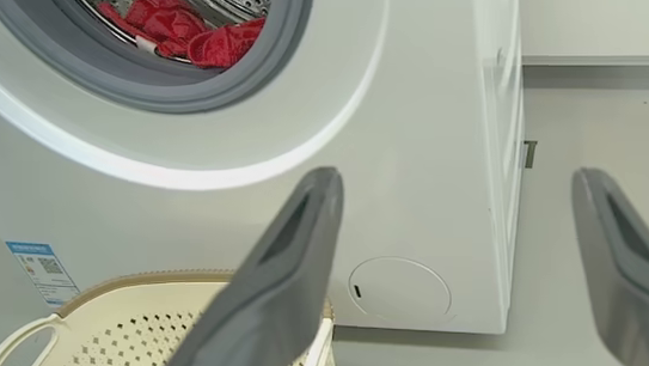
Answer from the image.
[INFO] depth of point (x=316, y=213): 101 mm
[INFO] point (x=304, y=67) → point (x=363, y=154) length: 91 mm
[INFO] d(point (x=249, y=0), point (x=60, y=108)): 353 mm
